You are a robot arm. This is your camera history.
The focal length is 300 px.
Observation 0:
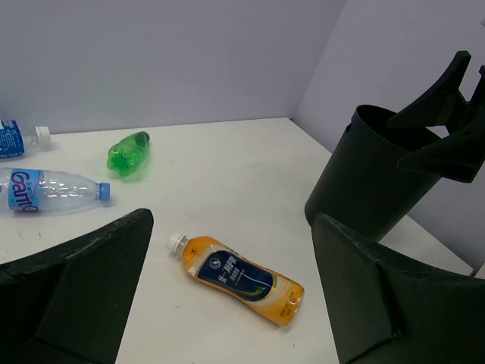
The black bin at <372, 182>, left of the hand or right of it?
Looks like right.

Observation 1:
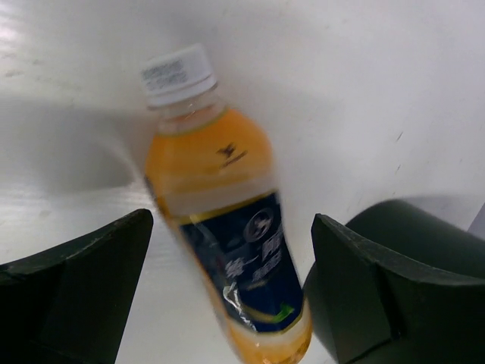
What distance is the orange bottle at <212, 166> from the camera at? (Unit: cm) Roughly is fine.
Close to 13 cm.

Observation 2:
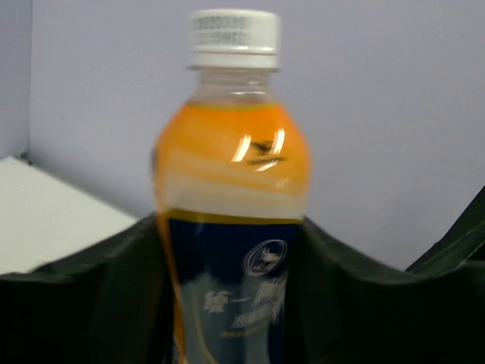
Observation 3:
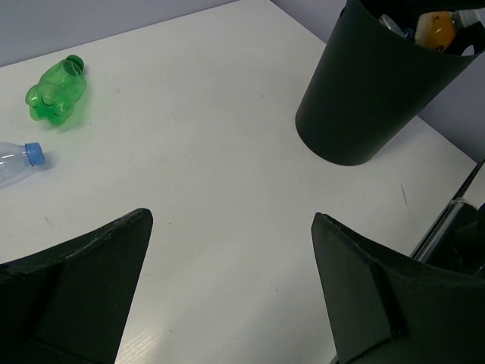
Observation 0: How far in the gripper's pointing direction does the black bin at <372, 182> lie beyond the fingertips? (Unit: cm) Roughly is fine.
25 cm or so.

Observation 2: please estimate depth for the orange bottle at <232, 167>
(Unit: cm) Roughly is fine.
That's 11 cm.

